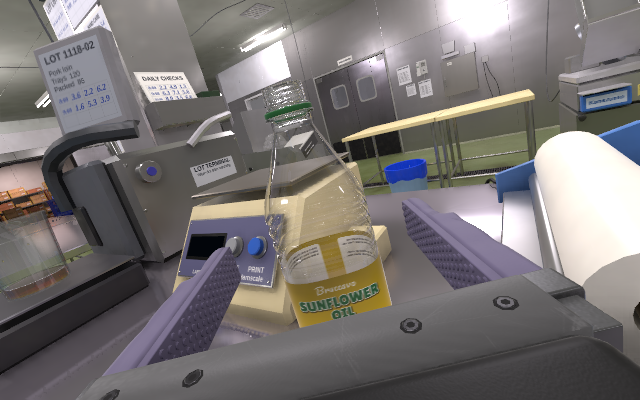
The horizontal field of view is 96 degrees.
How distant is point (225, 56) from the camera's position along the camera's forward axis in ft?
21.729

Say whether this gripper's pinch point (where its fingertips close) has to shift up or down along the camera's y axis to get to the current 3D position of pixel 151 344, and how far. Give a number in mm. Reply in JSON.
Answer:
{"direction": "down", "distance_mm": 25}

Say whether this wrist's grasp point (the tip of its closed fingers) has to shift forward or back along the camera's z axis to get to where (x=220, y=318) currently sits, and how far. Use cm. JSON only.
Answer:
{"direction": "back", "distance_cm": 3.6}

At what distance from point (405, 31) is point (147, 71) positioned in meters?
5.242

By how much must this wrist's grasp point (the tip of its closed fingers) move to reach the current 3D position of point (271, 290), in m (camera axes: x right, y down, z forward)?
(-0.067, 0.100, 0.219)

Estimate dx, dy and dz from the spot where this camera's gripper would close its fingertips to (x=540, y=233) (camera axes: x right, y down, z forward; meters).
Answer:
(0.246, 0.011, 0.138)

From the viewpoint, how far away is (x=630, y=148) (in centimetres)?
42.3

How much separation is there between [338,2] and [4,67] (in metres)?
5.374

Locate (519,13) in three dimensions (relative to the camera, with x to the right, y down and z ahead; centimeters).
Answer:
(301.2, -281.6, 437.7)

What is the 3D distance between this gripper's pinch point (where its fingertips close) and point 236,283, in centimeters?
5.7

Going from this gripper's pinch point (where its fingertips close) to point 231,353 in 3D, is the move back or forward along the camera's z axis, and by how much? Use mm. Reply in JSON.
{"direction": "back", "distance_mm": 114}

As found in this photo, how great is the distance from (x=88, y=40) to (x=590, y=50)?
97.29 inches

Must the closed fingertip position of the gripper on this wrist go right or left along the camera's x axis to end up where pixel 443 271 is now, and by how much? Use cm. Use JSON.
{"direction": "right", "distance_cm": 5.6}

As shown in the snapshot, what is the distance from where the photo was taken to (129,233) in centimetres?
74.0

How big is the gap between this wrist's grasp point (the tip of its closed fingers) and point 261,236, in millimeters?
262

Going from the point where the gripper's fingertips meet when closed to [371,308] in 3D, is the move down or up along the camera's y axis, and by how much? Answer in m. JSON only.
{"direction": "down", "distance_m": 0.055}

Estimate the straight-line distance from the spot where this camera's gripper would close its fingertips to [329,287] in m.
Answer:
0.046

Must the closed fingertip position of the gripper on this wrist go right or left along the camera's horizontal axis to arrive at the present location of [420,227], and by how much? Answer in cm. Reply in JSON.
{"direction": "right", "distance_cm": 5.2}

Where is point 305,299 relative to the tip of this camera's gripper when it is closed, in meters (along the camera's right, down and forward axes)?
(-0.010, 0.047, 0.030)

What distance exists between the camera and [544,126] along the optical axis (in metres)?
4.694
